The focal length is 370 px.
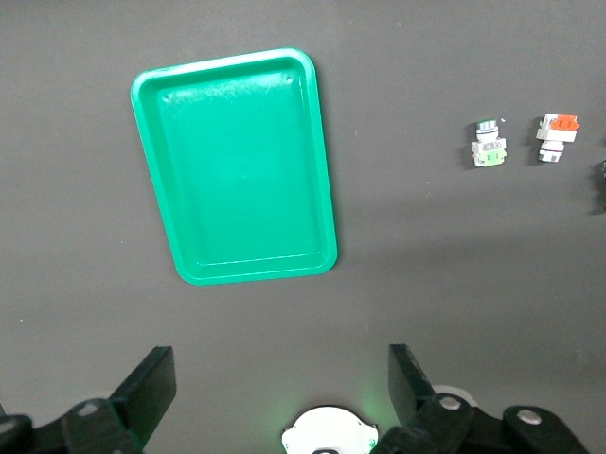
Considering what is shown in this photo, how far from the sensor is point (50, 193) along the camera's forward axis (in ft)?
1.961

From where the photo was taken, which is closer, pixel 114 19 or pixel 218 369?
pixel 114 19

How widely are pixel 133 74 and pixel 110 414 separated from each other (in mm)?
548

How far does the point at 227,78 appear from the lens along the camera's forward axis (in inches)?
20.60

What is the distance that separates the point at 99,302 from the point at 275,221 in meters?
0.361

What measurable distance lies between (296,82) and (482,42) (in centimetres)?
25.5

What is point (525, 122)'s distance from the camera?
0.516m

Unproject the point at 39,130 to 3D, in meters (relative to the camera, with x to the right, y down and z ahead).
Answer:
(-0.415, -0.157, 0.565)

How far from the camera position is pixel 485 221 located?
0.565 metres

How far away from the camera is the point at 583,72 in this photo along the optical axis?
49.1 centimetres

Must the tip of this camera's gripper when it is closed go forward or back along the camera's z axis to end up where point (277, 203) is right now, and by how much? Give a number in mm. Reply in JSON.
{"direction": "forward", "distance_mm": 413}

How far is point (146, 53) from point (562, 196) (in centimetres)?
64.6

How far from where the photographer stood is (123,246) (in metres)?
0.620

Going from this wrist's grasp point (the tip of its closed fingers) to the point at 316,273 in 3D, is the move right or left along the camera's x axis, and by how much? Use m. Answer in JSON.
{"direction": "right", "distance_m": 0.027}

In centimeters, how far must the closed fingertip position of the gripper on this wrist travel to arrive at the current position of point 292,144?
42.8

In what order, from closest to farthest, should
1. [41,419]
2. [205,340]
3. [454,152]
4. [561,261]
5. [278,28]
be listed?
[278,28], [454,152], [561,261], [205,340], [41,419]

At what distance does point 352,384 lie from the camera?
26.75 inches

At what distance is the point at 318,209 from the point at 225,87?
224 millimetres

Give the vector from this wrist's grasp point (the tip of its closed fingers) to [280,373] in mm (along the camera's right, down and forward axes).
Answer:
(-36, 203, 517)

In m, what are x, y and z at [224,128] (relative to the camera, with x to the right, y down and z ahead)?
(-0.121, -0.154, 0.547)

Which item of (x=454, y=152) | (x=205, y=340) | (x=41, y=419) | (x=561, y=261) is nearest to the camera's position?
(x=454, y=152)

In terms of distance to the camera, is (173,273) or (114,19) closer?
(114,19)

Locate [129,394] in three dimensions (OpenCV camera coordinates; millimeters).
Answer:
(-56, 52, 115)

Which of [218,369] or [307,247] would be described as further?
[218,369]

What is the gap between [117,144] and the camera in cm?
56.4

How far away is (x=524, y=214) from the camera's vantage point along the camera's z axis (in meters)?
0.557

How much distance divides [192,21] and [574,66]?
52.2 centimetres
